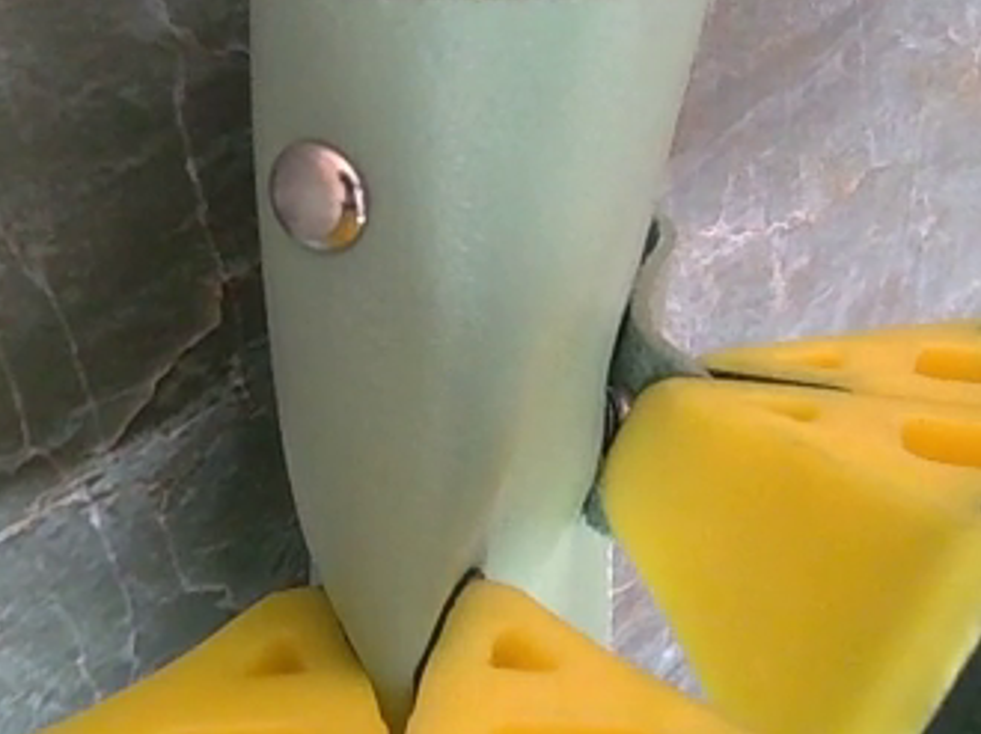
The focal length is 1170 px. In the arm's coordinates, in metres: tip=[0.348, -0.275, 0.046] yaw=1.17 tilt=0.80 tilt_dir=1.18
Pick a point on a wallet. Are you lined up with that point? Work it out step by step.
Wallet: pixel (453, 319)
Spot straight below the gripper: (159, 493)
Gap right in the image ≈ 0.001 m
Gap up in the image ≈ 0.033 m
Image right, in the arm's axes = (cos(yaw), sin(yaw)) = (cos(1.17), sin(1.17)) = (0.390, 0.921)
Image up, in the arm's axes = (-sin(yaw), cos(yaw)) = (-0.921, 0.390)
Move = gap right × image right + gap up × image up = 0.001 × (0.390, 0.921) + 0.033 × (-0.921, 0.390) = (-0.030, 0.014) m
Target = tip + move = (0.348, -0.275) + (-0.030, 0.014) = (0.318, -0.261) m
Distance to move = √((-0.030)² + 0.014²) = 0.033 m
Lined up (within 0.02 m)? 0.033 ≥ 0.02, so no
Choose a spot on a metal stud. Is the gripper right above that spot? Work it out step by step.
Metal stud: pixel (313, 197)
Spot straight below the gripper: (159, 493)
Gap right in the image ≈ -0.005 m (as if seen from straight overhead; perspective puts the point's pixel right of the landing spot)
Gap up in the image ≈ 0.043 m
Image right, in the arm's axes = (cos(yaw), sin(yaw)) = (cos(1.17), sin(1.17)) = (0.390, 0.921)
Image up, in the arm's axes = (-sin(yaw), cos(yaw)) = (-0.921, 0.390)
Move = gap right × image right + gap up × image up = -0.005 × (0.390, 0.921) + 0.043 × (-0.921, 0.390) = (-0.042, 0.012) m
Target = tip + move = (0.348, -0.275) + (-0.042, 0.012) = (0.306, -0.263) m
Distance to move = √((-0.042)² + 0.012²) = 0.044 m
Lined up (within 0.02 m)? 0.044 ≥ 0.02, so no
